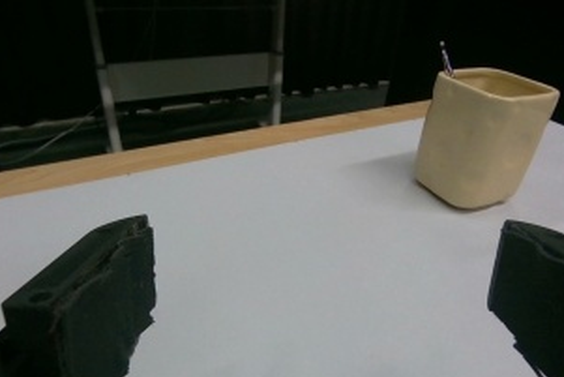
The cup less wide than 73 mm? No.
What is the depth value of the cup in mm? Estimated at 325 mm.
